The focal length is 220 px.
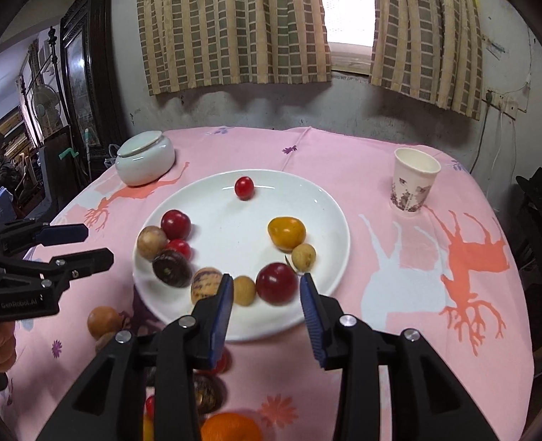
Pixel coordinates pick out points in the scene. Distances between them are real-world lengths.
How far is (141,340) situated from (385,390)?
0.193m

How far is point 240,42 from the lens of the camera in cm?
65.1

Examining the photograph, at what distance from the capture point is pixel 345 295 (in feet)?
0.682

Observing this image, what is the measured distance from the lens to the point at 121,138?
3.738ft

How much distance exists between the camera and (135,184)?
393 millimetres

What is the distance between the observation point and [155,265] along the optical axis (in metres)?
0.207

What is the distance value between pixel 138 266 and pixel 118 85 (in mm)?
1483

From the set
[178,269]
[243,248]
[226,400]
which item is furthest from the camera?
[243,248]

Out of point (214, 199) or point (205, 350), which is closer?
point (205, 350)

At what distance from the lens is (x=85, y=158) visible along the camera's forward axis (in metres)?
1.164

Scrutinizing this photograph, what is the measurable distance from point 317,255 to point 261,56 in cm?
71.8

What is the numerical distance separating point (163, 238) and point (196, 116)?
1031 mm

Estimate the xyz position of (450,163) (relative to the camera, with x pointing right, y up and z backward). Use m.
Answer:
(0.416, 0.134, -0.369)

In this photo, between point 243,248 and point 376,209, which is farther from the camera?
point 376,209

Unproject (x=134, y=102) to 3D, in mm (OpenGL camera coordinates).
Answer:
(-885, 775, -1070)

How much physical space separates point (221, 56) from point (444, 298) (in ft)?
3.288

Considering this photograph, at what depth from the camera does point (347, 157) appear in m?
0.396

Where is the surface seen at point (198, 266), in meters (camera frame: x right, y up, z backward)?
(-0.086, -0.054, -0.244)

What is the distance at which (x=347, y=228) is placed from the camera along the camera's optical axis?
0.759ft

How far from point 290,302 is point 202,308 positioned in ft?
0.414

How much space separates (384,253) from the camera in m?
0.237

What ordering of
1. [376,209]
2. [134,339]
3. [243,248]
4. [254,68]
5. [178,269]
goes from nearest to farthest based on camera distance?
[134,339] → [178,269] → [243,248] → [376,209] → [254,68]
